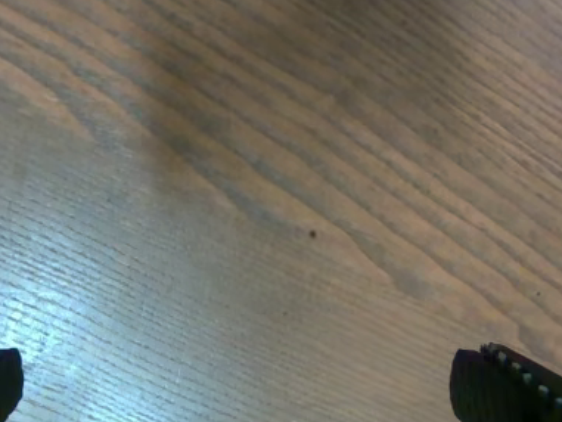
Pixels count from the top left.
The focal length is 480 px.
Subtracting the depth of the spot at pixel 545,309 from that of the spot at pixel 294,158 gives -0.043 meters.
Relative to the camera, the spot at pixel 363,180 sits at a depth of 0.241 meters.
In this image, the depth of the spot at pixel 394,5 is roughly 0.235 meters.
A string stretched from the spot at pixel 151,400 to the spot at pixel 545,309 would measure 0.215 meters.
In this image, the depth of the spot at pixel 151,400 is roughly 0.228 meters.
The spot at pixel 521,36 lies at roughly 0.253 meters from the camera.
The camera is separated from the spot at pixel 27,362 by 0.212 meters.
